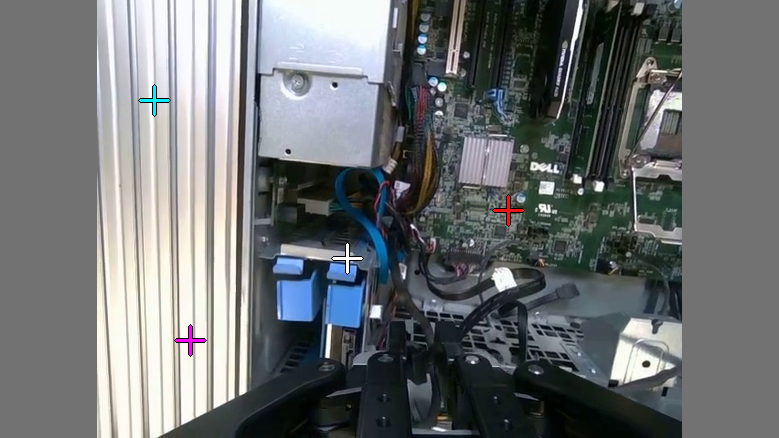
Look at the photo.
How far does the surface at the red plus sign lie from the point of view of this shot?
33.5 cm

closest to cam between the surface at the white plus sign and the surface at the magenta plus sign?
the surface at the white plus sign

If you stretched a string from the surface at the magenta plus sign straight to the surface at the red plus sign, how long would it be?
37.6 cm

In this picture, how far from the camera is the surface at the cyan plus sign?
36.1 cm

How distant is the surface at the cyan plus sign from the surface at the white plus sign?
29.7 cm

